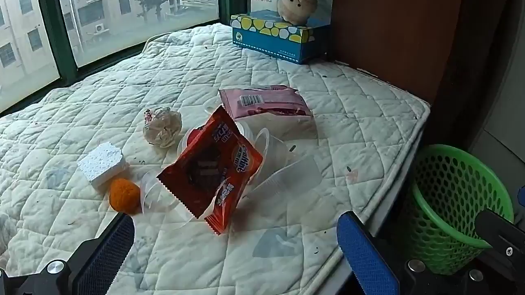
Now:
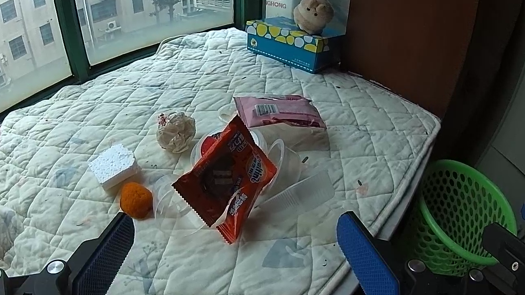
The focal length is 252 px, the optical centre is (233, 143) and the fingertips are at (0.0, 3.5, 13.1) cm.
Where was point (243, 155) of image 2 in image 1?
[228, 145]
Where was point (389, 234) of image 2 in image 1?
[382, 219]
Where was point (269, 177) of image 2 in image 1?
[256, 167]
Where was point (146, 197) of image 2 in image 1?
[134, 193]
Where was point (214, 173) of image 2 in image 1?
[199, 164]
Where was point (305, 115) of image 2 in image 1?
[291, 103]
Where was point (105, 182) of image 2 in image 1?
[94, 180]
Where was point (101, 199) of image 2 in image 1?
[91, 198]
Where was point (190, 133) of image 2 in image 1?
[176, 127]
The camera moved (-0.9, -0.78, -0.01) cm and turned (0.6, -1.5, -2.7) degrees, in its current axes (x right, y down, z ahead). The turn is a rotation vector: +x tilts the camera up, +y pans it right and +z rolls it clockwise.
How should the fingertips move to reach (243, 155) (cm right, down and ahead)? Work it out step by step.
In image 1: (228, 145)
Lens distortion: small
Corrected for the turn = (228, 145) rotated by (-0.6, 1.5, 2.7) degrees = (234, 148)
Disparity in x = 234 - 243 = -9 px, too small to triangulate
Depth by eye ≈ 26.8 cm
Right of the camera = (x - centre x) * depth / focal length = (243 - 233) * 26.8 / 252 = 1.1 cm
Down from the camera = (y - centre y) * depth / focal length = (155 - 143) * 26.8 / 252 = 1.3 cm
From the fingertips = (right, down, depth) - fingertips = (1.1, 1.3, 26.8) - (0.0, 3.5, 13.1) = (1.1, -2.2, 13.7) cm
Between the fingers? no
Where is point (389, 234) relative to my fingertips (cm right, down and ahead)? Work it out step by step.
In image 1: (382, 219)
Lens distortion: too large to triangulate
Depth by eye ≈ 24.8 cm
Right of the camera ≈ 19.0 cm
Down from the camera ≈ 11.0 cm
From the fingertips = (right, down, depth) - fingertips = (19.0, 11.0, 24.8) - (0.0, 3.5, 13.1) = (19.0, 7.5, 11.7) cm
Between the fingers? no
